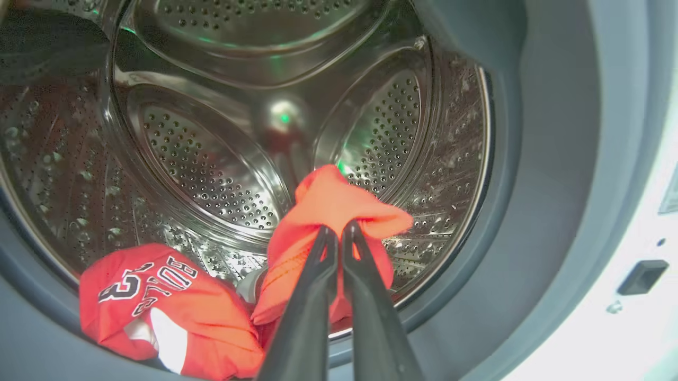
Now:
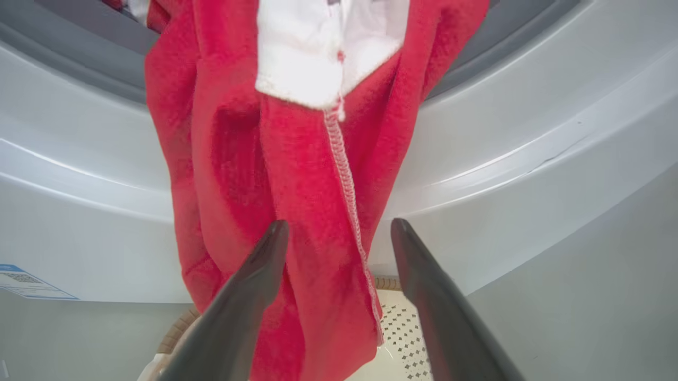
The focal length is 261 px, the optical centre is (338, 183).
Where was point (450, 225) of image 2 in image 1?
out of view
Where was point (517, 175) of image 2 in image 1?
out of view
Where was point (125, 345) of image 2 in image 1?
out of view
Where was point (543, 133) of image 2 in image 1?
out of view
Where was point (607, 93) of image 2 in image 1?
out of view
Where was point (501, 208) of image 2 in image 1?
out of view
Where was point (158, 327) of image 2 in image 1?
out of view
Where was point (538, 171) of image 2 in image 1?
out of view
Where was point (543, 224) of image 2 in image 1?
out of view
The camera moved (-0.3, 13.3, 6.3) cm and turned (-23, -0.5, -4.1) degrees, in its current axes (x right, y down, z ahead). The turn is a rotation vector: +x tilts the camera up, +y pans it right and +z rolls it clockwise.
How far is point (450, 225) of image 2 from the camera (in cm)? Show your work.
Match in image 1: out of view, so can't triangulate
Depth ≈ 19.6 cm
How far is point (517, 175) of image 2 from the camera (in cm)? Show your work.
Match in image 1: out of view, so can't triangulate
Depth ≈ 15.8 cm
